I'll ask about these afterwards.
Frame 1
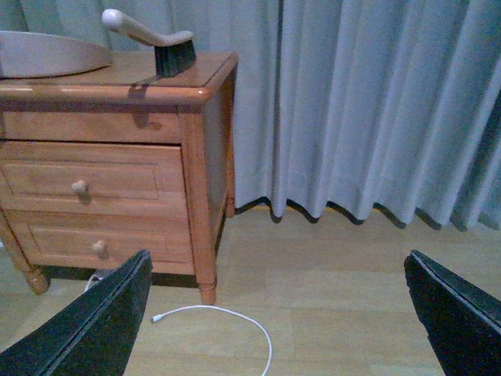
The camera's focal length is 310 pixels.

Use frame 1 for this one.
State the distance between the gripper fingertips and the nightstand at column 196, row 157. approx. 42.3 centimetres
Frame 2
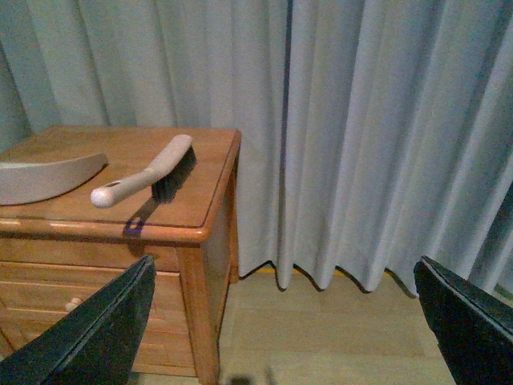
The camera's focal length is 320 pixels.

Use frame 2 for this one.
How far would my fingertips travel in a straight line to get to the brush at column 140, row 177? approx. 34.9 centimetres
